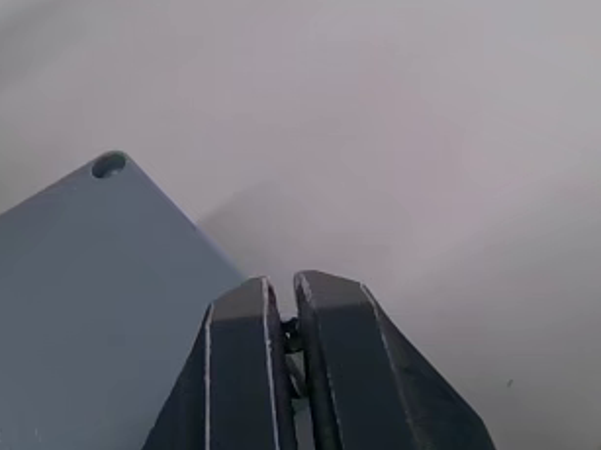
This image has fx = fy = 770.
Estimate how far from the lens the surface at (513, 298) is. Answer in centimeters. approx. 17.0 cm
Can you tell how far the surface at (65, 310) is from the camera, in centimeters? approx. 13.0 cm
Under 6.7 cm from the camera, the surface at (200, 247)? (yes/no) no
Say the depth of the surface at (498, 267). Answer in centimeters. approx. 17.7 cm
From where this photo was taken, how far away is the surface at (539, 351), in centimeters? approx. 16.0 cm
How much distance separates the camera from the surface at (4, 435), in centimeters? approx. 11.5 cm
I'm wondering how far the surface at (513, 298) is from the surface at (539, 351). Answer in centimeters. approx. 1.4 cm
Give me the depth of the surface at (578, 396). Answer in centimeters. approx. 15.2 cm
